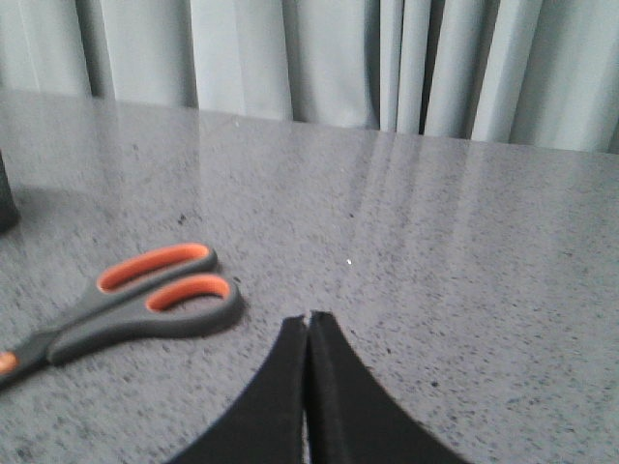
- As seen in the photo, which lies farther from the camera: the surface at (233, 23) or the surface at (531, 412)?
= surface at (233, 23)
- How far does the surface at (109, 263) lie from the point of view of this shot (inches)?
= 11.5
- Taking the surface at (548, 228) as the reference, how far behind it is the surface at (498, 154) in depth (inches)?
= 6.5
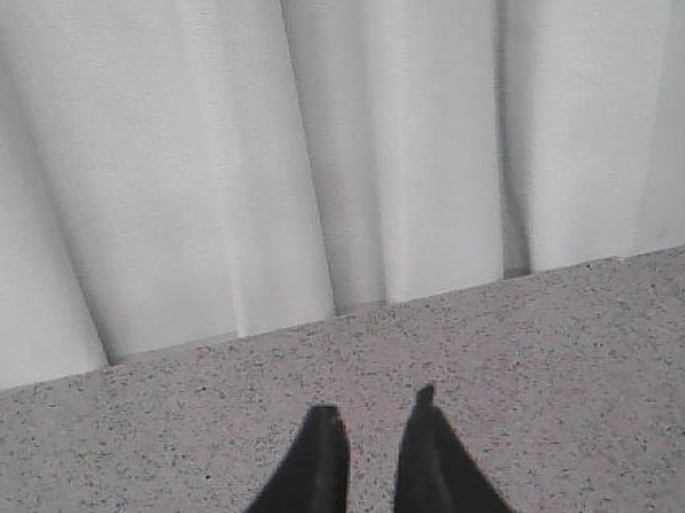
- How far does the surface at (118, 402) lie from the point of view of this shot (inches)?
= 20.1
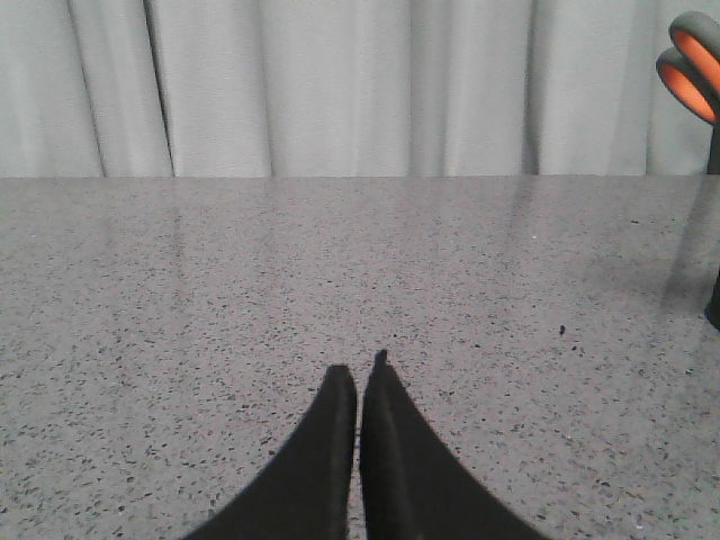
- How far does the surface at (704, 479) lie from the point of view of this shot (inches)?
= 8.8
